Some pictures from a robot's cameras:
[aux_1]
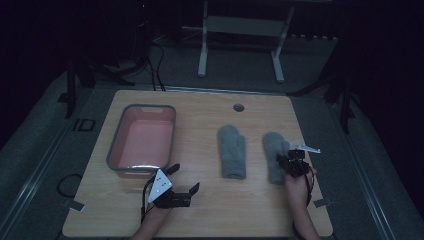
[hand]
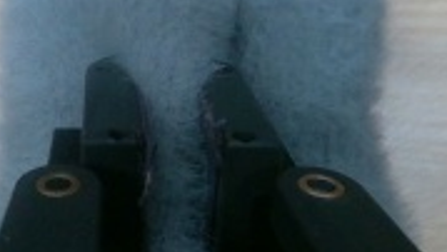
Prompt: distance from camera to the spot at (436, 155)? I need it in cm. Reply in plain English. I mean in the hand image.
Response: Roughly 13.6 centimeters.

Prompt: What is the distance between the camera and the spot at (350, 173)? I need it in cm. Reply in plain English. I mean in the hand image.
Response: About 10.8 centimeters.

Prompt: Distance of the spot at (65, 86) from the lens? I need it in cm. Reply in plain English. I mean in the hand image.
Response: 12.2 centimeters.

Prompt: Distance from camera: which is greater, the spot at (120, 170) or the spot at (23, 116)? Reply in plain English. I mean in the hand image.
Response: I'd go with the spot at (23, 116).

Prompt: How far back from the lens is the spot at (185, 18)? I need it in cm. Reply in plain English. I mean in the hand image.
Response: About 12.8 centimeters from the camera.

